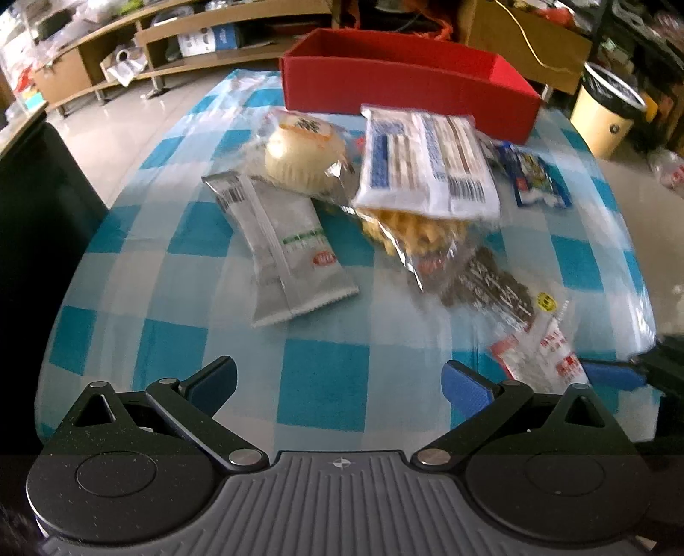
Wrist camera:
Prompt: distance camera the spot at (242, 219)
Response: 205 mm

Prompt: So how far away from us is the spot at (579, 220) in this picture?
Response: 254 mm

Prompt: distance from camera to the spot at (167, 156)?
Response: 285 mm

